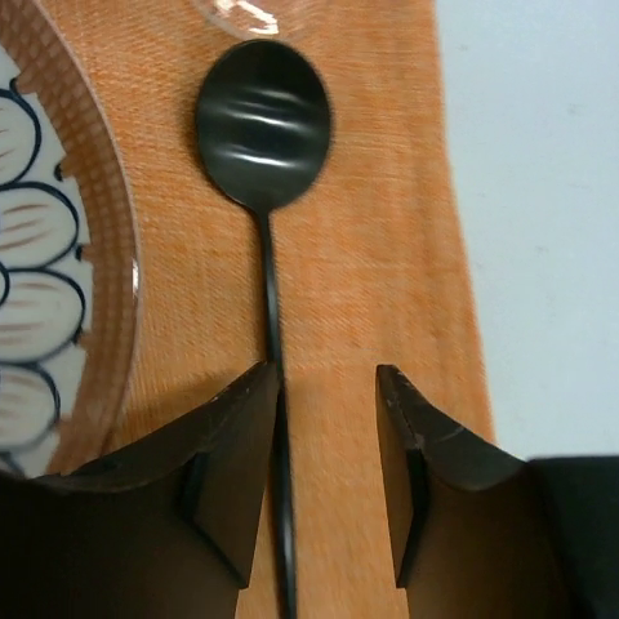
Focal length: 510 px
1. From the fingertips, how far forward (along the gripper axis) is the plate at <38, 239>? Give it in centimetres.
1.3 centimetres
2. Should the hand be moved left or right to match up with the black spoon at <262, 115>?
left
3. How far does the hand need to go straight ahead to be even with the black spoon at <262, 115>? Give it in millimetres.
72 millimetres
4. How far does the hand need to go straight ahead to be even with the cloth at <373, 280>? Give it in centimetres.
5.4 centimetres
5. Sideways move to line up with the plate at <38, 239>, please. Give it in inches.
2.9 inches left
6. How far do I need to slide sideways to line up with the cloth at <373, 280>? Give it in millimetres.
14 millimetres right
